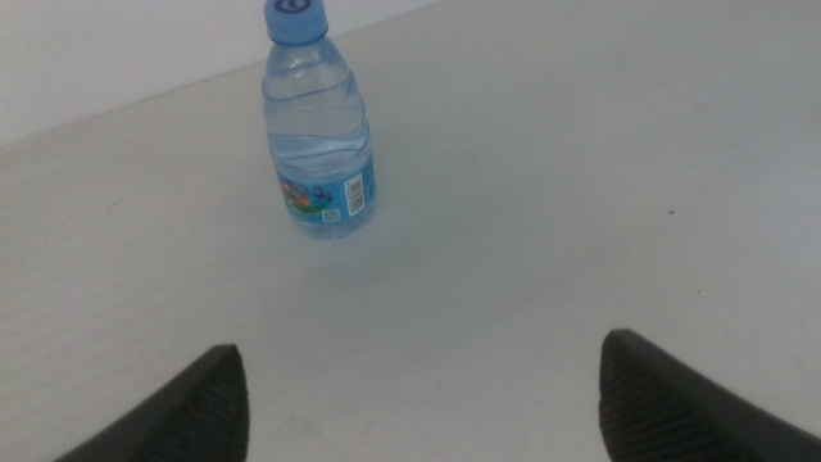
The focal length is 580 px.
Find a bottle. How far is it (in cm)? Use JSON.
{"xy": [322, 128], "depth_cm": 33.6}
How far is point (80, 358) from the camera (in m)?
0.369
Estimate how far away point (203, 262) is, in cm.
41.9
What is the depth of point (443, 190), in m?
0.459
